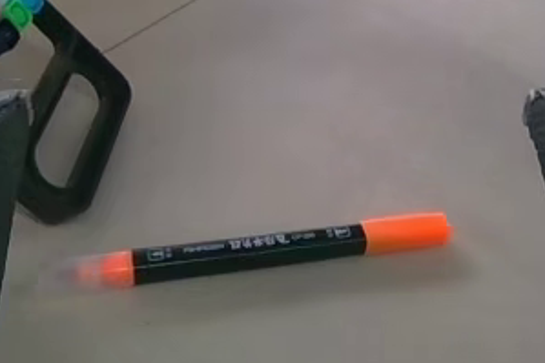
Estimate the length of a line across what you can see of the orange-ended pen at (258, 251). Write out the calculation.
Actual size ≈ 13.1 cm
Opposite edges: (66, 275), (448, 228)
Apparent size = √((448 − 66)² + (275 − 228)²) = 385 px
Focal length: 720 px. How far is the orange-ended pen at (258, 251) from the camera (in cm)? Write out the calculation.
Depth = focal length × actual size ÷ apparent size = 720 × 13.1 ÷ 385 = 24.5 cm
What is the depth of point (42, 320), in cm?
22.6
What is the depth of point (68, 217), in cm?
25.9
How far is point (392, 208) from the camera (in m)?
0.264
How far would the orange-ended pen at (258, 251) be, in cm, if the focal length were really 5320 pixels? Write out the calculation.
Depth = focal length × actual size ÷ apparent size = 5320 × 13.1 ÷ 385 = 181.0 cm
